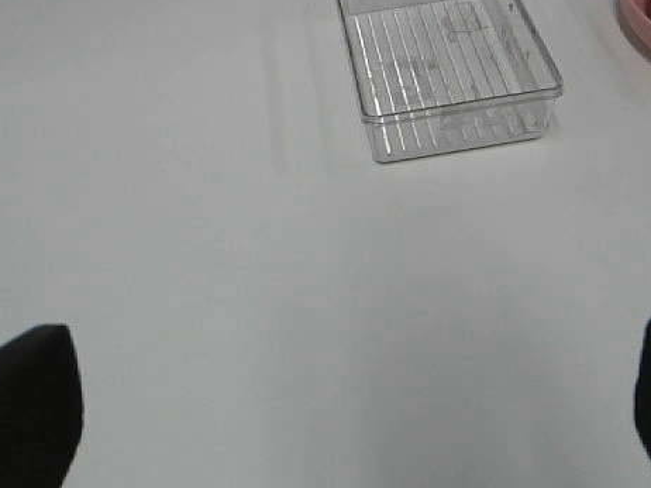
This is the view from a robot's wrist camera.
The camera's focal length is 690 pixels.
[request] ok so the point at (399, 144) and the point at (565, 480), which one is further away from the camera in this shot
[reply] point at (399, 144)
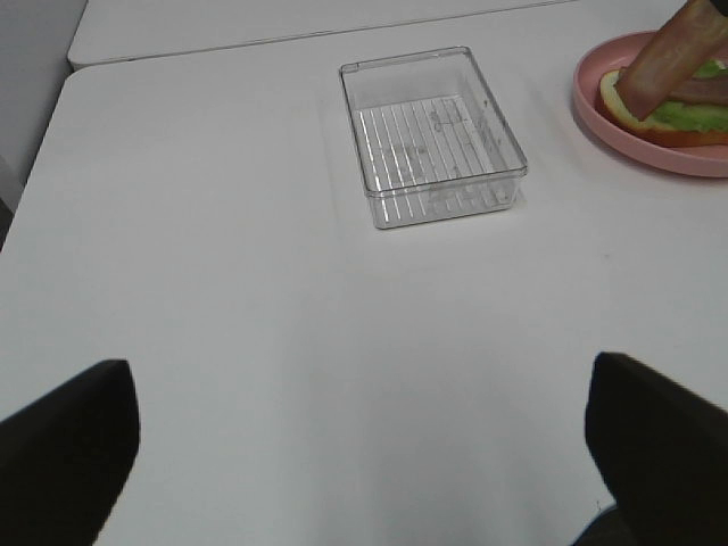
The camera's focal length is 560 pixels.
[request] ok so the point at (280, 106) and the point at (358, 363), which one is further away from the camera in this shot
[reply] point at (280, 106)
